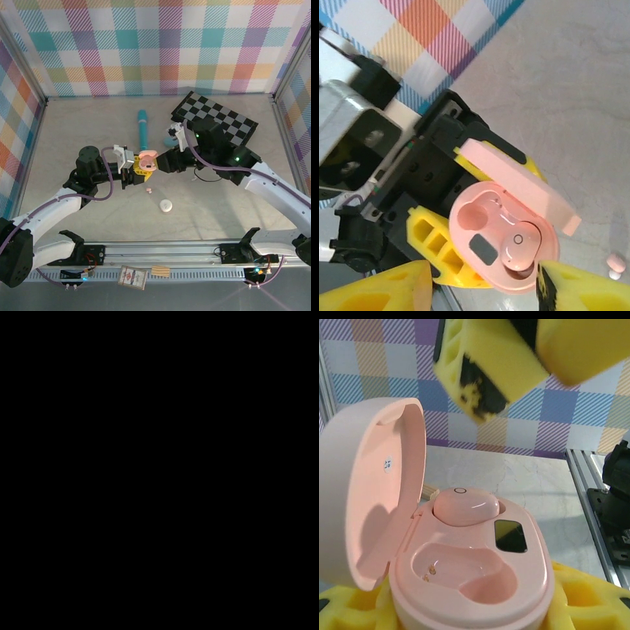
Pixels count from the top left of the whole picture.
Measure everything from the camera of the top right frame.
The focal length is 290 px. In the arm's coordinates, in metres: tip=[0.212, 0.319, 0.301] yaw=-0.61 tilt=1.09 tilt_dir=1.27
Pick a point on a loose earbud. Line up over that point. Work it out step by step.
Loose earbud: at (615, 263)
Spot straight below the gripper: (531, 291)
Offset right in the picture ≈ 0.008 m
Offset up in the picture ≈ 0.056 m
Picture right, in the arm's axes = (cos(yaw), sin(yaw)) = (cos(-0.61), sin(-0.61)) = (0.820, -0.573)
Picture up, in the arm's axes = (-sin(yaw), cos(yaw)) = (0.573, 0.820)
Move = offset right × picture right + offset up × picture up = 0.008 × (0.820, -0.573) + 0.056 × (0.573, 0.820) = (0.039, 0.041) m
Target = tip + move = (0.212, 0.319) + (0.039, 0.041) = (0.251, 0.360) m
Distance to move = √(0.039² + 0.041²) = 0.057 m
Already lined up (within 0.02 m)? 0.057 ≥ 0.02, so no
